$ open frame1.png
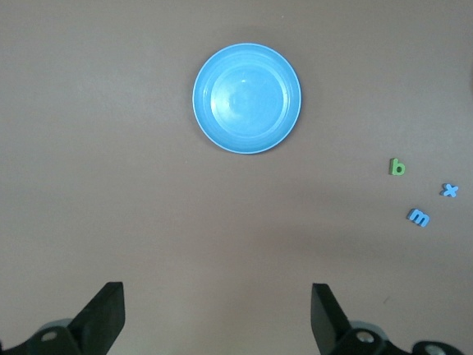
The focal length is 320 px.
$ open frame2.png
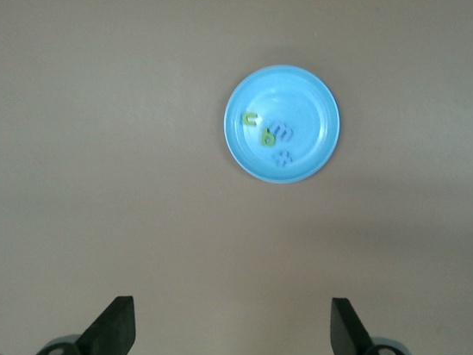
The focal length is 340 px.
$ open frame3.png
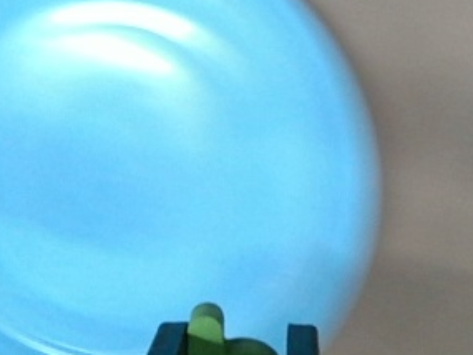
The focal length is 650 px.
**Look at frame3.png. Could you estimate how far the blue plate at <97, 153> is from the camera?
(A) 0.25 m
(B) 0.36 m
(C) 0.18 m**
A

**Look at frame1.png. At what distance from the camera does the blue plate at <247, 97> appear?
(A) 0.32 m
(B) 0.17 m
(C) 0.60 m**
C

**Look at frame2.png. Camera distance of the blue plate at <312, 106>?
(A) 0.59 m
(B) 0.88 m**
A

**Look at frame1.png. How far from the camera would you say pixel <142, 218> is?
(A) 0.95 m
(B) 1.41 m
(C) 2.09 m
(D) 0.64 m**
D

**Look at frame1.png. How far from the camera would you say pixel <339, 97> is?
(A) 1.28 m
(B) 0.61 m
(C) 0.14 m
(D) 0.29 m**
B

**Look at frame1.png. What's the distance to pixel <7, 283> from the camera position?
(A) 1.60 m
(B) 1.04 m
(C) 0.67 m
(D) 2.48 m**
C

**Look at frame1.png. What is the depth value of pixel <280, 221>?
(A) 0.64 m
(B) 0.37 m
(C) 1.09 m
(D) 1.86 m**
A

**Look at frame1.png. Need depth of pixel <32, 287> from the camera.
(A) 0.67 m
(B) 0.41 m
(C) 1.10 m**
A

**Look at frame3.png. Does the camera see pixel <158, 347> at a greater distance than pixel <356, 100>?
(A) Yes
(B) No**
B

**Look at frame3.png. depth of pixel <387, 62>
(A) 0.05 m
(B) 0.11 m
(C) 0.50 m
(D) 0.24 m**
D

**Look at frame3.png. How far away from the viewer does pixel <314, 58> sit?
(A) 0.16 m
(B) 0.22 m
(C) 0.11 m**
B

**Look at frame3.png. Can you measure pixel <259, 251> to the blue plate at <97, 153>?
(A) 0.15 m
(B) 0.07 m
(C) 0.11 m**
B

